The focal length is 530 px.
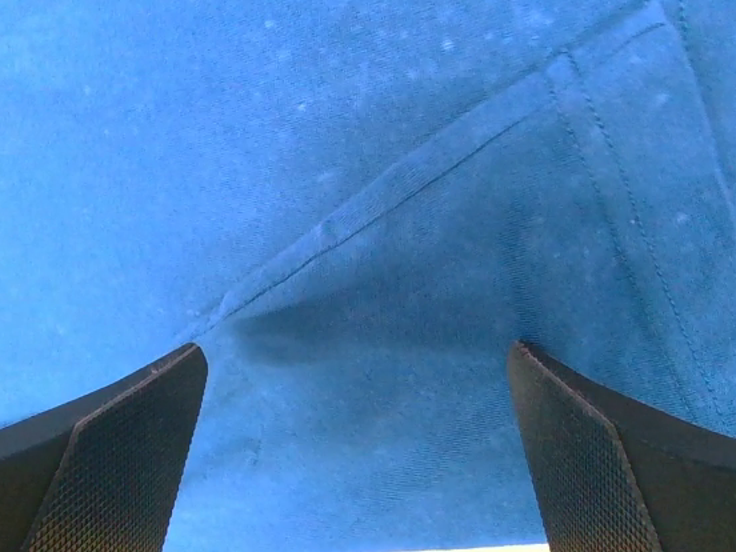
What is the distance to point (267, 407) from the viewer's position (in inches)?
7.29

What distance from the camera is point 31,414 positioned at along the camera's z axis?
228 mm

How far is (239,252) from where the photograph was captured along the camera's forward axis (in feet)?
0.552

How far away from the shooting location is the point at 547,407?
11.4 centimetres

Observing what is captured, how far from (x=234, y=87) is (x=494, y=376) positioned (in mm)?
113

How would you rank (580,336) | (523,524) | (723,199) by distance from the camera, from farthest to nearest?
(523,524)
(580,336)
(723,199)

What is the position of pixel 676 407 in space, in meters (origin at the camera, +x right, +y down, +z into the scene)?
(0.084, 0.036, 0.139)

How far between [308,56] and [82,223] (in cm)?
10.3

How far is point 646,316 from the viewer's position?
13.5 centimetres

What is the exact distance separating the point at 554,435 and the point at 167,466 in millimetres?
87

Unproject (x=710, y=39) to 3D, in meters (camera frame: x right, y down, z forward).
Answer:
(0.075, -0.052, 0.114)

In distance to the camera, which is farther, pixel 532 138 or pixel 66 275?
pixel 66 275

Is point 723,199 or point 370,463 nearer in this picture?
point 723,199

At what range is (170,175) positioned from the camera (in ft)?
0.548

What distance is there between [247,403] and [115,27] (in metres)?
0.128

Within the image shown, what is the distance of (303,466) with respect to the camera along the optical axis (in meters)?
0.189

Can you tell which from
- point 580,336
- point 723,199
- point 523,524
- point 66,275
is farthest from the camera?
point 66,275

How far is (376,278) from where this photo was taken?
156 mm

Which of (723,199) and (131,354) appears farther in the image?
(131,354)

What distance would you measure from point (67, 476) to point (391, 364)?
0.098 meters

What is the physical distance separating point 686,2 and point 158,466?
6.08 inches

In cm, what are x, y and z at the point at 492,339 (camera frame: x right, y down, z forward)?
(3.6, 1.8, 15.0)

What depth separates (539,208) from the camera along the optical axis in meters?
0.135
